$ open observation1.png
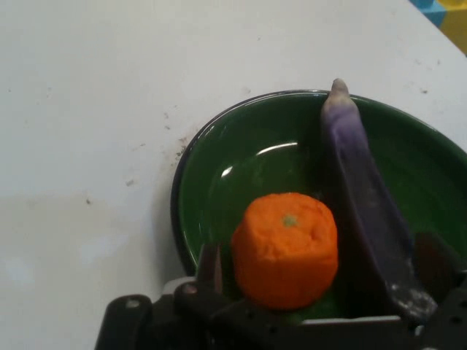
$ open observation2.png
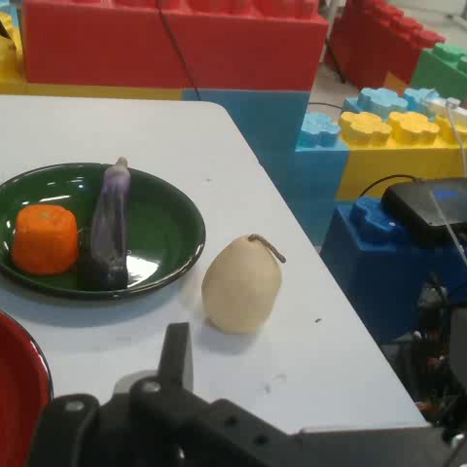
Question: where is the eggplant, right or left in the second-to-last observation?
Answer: right

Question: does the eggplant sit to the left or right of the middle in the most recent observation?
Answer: left

